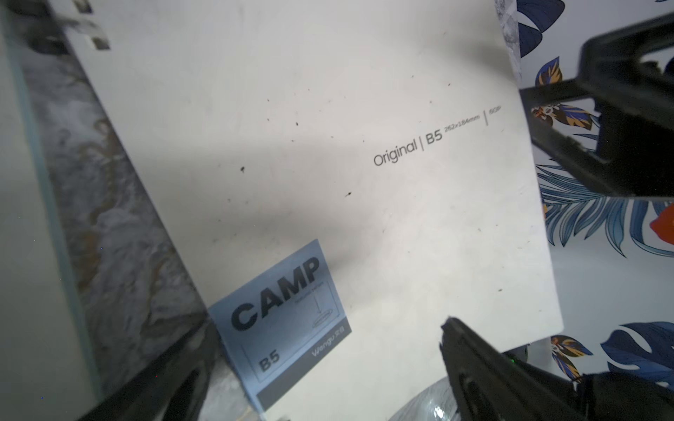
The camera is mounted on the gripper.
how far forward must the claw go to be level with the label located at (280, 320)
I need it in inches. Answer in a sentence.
Along the tool axis, the label located at (280, 320) sits beyond the tool tip by 0.6 inches.

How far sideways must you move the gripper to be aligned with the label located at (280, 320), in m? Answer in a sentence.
In the left-right direction, the label located at (280, 320) is displaced from the claw by 0.025 meters to the left.

